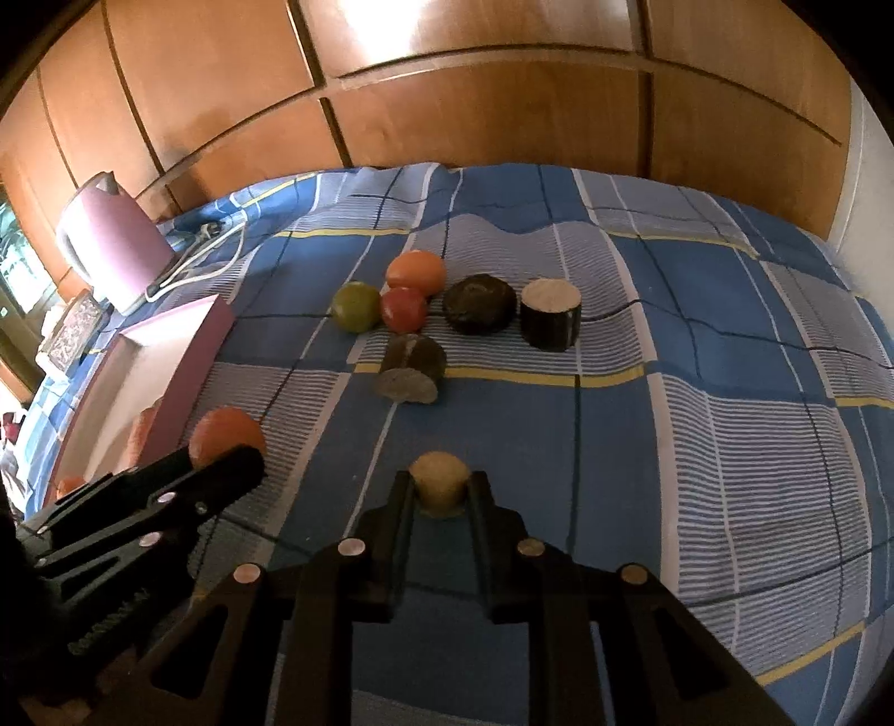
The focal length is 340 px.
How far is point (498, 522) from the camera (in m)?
0.089
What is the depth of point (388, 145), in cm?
35.4
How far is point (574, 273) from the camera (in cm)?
21.0
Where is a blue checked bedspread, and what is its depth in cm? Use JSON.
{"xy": [726, 419], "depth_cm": 13.0}
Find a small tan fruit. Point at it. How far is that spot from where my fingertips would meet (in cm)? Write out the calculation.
Where the fingertips would meet: at (441, 484), depth ≈ 12.9 cm
Small tan fruit: at (440, 479), depth ≈ 11.2 cm
Forward = object depth - fingertip depth = 11.2 - 12.9 = -1.7 cm
Right of the fingertips ≈ -0.1 cm
Down from the fingertips ≈ -0.6 cm
Distance = sqrt(forward^2 + right^2 + down^2) = sqrt((-1.7)^2 + (-0.1)^2 + (-0.6)^2) = 1.8 cm
